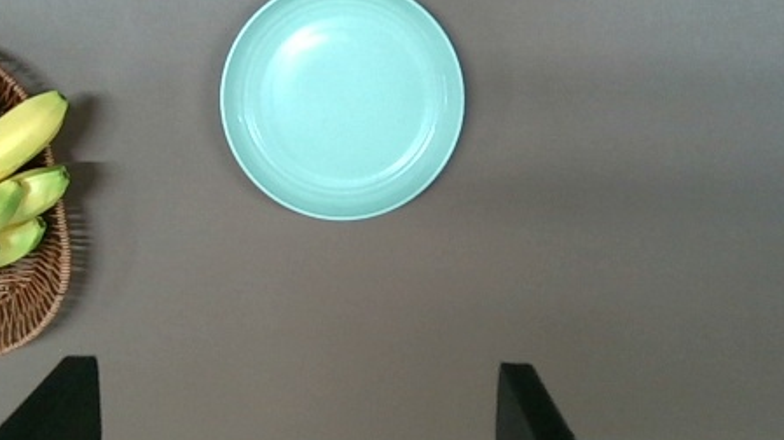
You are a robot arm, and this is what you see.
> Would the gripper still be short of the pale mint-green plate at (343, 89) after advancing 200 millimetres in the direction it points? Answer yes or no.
yes
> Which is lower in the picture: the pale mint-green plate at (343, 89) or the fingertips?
the fingertips
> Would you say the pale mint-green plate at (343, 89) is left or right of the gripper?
right
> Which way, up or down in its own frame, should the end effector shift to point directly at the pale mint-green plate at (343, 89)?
up
